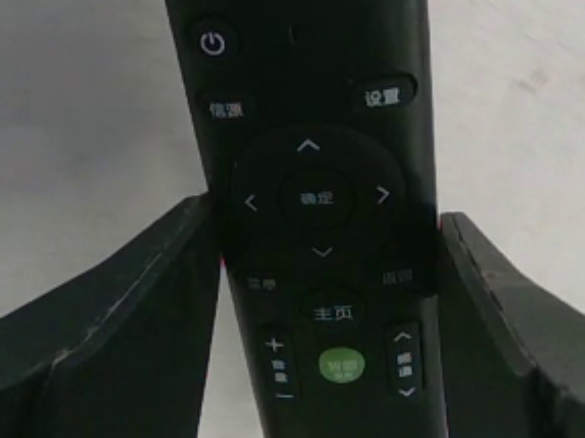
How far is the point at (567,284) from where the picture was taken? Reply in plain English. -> Measured from the camera, the point at (567,284) is 0.297 m away.
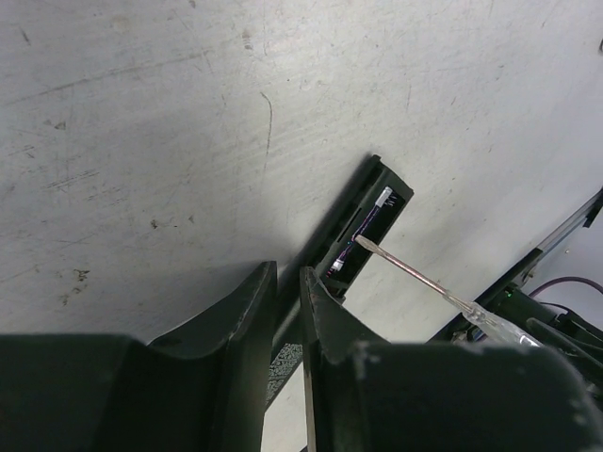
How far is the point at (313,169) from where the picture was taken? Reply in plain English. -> Measured from the camera, the point at (313,169) is 0.138 m away.
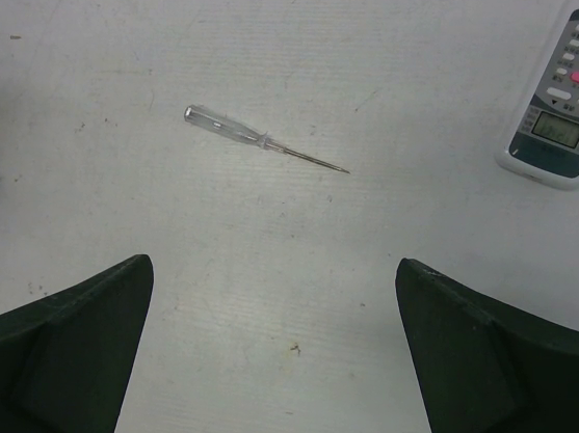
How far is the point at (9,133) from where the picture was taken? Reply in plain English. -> Measured from the camera, the point at (9,133) is 0.368 m away.
